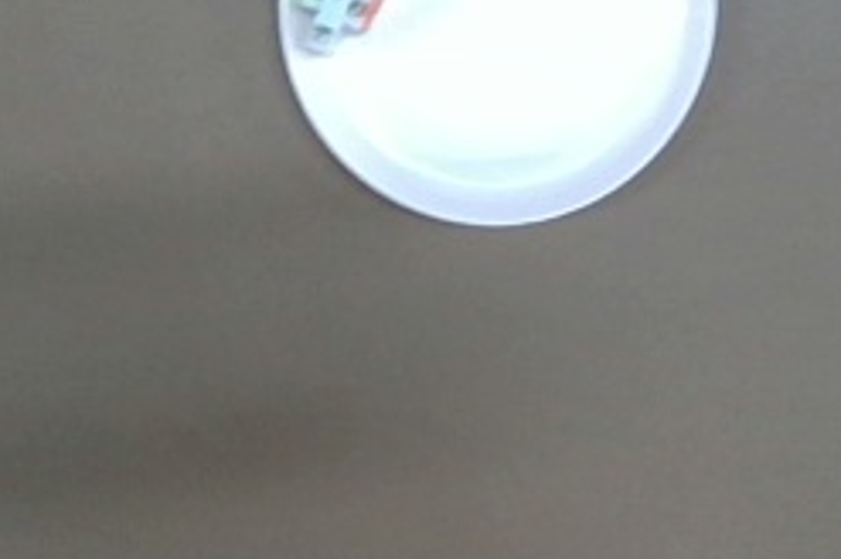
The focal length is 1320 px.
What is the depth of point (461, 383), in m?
0.612
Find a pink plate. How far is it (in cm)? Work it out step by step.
Location: (512, 49)
Edge pixels: (277, 5), (716, 5)
Apparent size = 716 - 277 = 439 px
Actual size ~ 18.7 cm
Distance = focal length * actual size / apparent size = 1320 * 18.7 / 439 = 56.2 cm
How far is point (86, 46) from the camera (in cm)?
58.3
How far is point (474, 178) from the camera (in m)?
0.588
